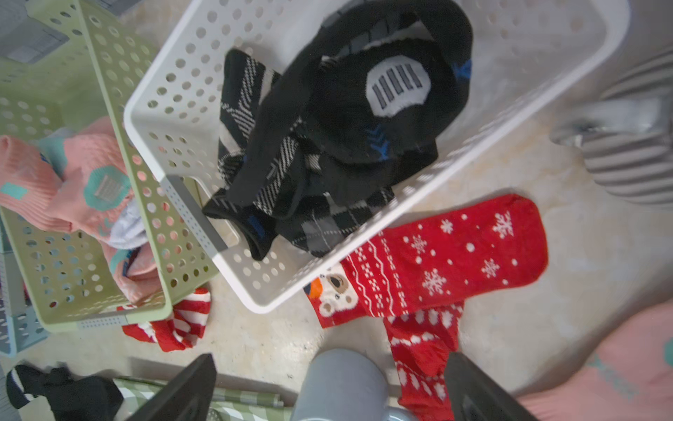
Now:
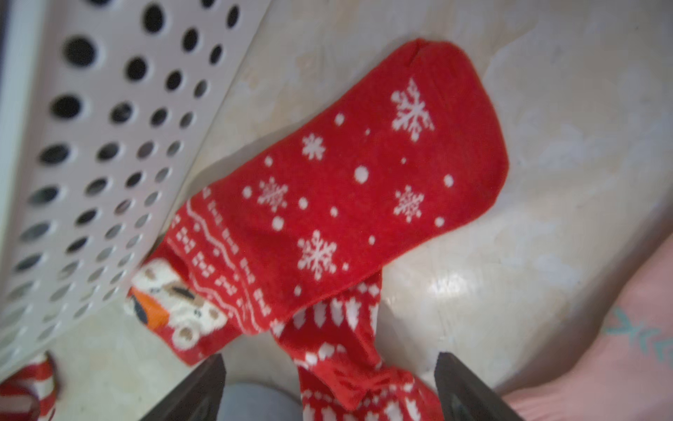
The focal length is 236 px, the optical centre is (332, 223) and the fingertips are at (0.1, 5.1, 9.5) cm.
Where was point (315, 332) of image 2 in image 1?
[417, 325]
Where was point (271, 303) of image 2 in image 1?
[407, 301]
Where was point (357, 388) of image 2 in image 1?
[442, 362]
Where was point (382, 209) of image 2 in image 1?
[475, 267]
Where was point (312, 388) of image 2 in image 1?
[401, 360]
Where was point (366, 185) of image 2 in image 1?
[471, 253]
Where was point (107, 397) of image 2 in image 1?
[238, 337]
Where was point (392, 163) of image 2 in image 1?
[487, 245]
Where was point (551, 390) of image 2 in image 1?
[550, 394]
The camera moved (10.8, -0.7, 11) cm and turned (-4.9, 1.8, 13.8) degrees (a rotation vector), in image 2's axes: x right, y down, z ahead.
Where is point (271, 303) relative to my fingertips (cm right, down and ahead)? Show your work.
Same point in image 1: (407, 301)
Lens distortion: small
With the camera's turn undone = (407, 301) rotated by (4.9, -1.8, -13.8) degrees = (411, 260)
Disparity in x = 411 - 271 = 140 px
Pixels from centre = 411 - 332 = 79 px
Depth = (focal length * move right - pixels from centre * move ahead) / disparity = (236 * 10.8 - 79 * 11) / 140 = (2548.8 - 869) / 140 = 1679.8 / 140 = 12.0 cm
Right of the camera ≈ -3.1 cm
Down from the camera ≈ 3.8 cm
From the fingertips = (right, down, depth) - fingertips = (-3.1, 3.8, 12.0) - (0.1, 5.1, 9.5) = (-3.2, -1.3, 2.5) cm
Between the fingers? no
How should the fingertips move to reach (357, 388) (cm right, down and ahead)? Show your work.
Same point in image 1: (442, 362)
Lens distortion: small
With the camera's turn undone = (442, 362) rotated by (4.9, -1.8, -13.8) degrees = (455, 307)
Disparity in x = 455 - 357 = 98 px
Pixels from centre = 455 - 332 = 123 px
Depth = (focal length * move right - pixels from centre * move ahead) / disparity = (236 * 10.8 - 123 * 11) / 98 = (2548.8 - 1353) / 98 = 1195.8 / 98 = 12.2 cm
Right of the camera ≈ 1.3 cm
Down from the camera ≈ 7.9 cm
From the fingertips = (right, down, depth) - fingertips = (1.3, 7.9, 12.2) - (0.1, 5.1, 9.5) = (1.2, 2.8, 2.7) cm
Between the fingers? no
